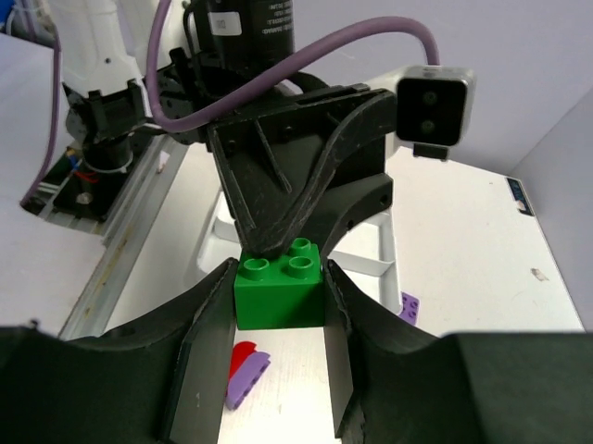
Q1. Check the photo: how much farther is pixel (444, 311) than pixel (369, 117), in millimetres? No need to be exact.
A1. 352 mm

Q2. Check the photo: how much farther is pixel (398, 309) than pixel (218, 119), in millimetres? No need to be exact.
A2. 290 mm

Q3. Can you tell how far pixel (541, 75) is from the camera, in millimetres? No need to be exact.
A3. 680 mm

